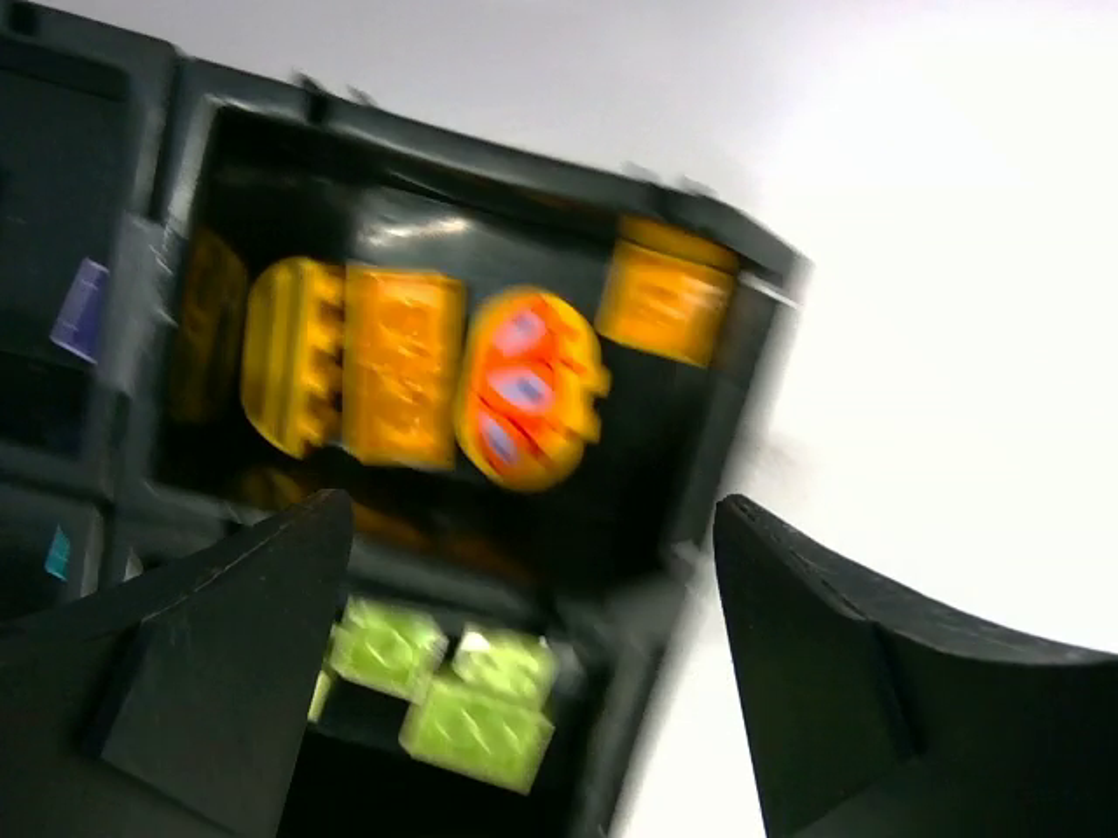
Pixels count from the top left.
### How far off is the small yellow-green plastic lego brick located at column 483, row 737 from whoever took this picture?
25.2 centimeters

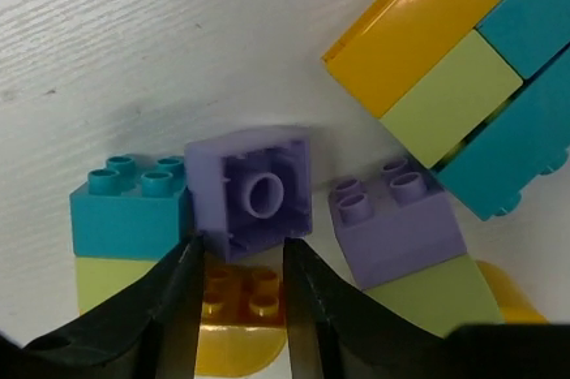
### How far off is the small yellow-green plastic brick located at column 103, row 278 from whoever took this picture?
15.0 centimeters

